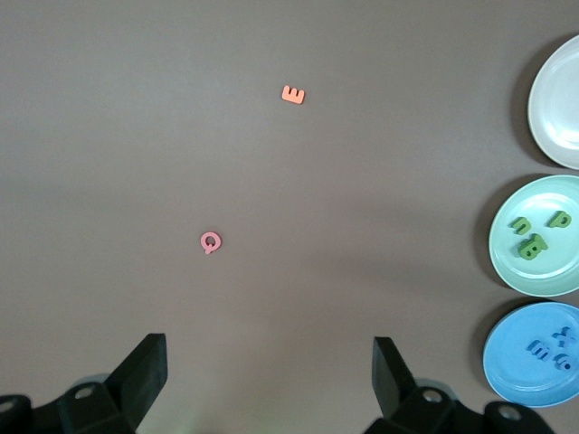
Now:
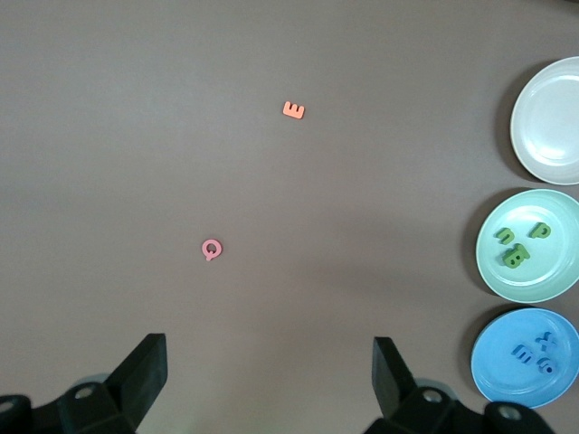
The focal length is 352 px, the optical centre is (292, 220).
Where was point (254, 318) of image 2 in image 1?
[256, 313]
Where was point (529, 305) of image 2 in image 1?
[546, 298]
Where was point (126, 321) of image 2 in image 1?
[125, 316]
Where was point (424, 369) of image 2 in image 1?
[434, 365]
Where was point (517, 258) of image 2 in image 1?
[534, 249]
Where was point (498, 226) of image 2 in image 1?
[514, 215]
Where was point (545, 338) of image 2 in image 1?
[563, 333]
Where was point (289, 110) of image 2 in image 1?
[288, 95]
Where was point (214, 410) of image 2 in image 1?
[217, 406]
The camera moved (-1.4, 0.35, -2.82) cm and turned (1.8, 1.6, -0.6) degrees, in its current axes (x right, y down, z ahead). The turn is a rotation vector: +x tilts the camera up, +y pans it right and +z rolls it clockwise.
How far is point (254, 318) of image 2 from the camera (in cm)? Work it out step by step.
Match in image 1: (256, 313)
Lens distortion: small
Without the rotation = (256, 313) rotated by (-1.8, -1.6, 0.6) degrees = (245, 325)
Shift in x = 245 - 254 = -9 px, too small to triangulate
Depth ≈ 63.2 cm
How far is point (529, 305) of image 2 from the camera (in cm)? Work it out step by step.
Match in image 1: (546, 298)
Lens distortion: small
Without the rotation = (546, 298) rotated by (-1.8, -1.6, 0.6) degrees = (532, 311)
Shift in y = 311 - 305 = 6 px, too small to triangulate
Depth ≈ 63.3 cm
